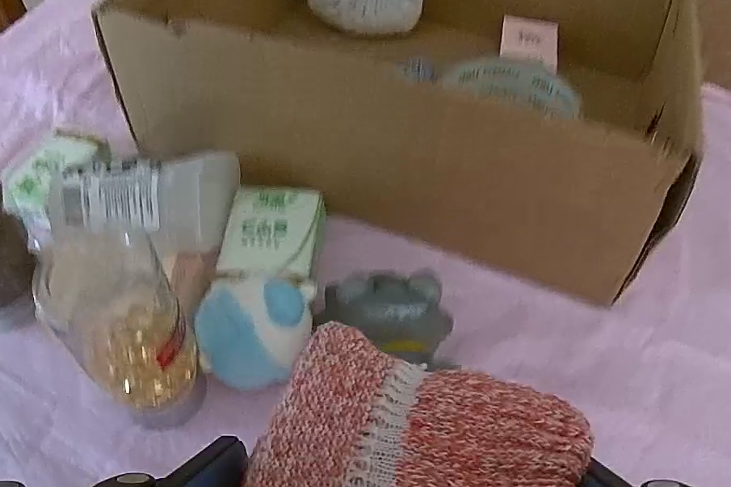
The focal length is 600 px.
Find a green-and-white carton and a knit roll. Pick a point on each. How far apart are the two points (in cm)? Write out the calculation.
Green-and-white carton: pixel (272, 235), depth ≈ 27.9 cm
Knit roll: pixel (422, 469), depth ≈ 11.2 cm
Difference across the image ≈ 9.2 cm
Depth difference = 27.9 - 11.2 = 16.7 cm
Straight-line distance = sqrt(difference across the image^2 + depth difference^2) = sqrt(9.2^2 + 16.7^2) = 19.1 cm
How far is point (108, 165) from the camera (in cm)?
25.2
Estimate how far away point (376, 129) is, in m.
0.244
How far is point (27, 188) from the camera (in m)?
0.297
